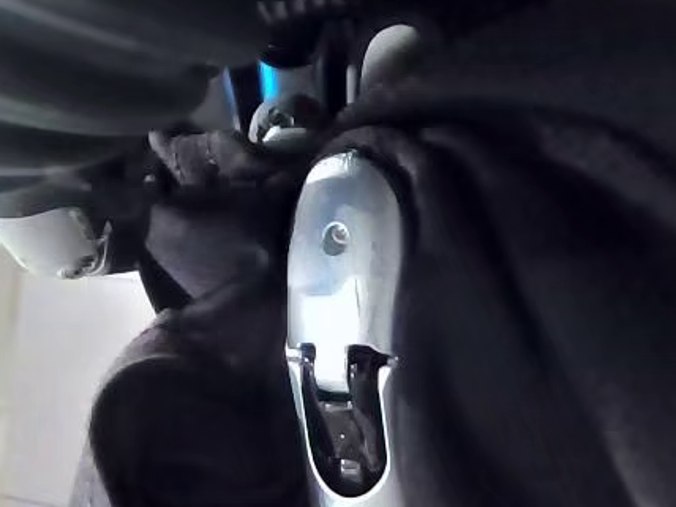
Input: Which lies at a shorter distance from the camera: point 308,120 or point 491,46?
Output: Point 491,46
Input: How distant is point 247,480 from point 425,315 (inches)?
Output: Approximately 1.7 inches
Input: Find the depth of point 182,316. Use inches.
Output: Approximately 2.9 inches
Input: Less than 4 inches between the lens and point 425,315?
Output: Yep
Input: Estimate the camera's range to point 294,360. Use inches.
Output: Approximately 2.6 inches
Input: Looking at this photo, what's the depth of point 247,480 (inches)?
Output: Approximately 3.1 inches
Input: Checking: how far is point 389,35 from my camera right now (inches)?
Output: Approximately 2.9 inches
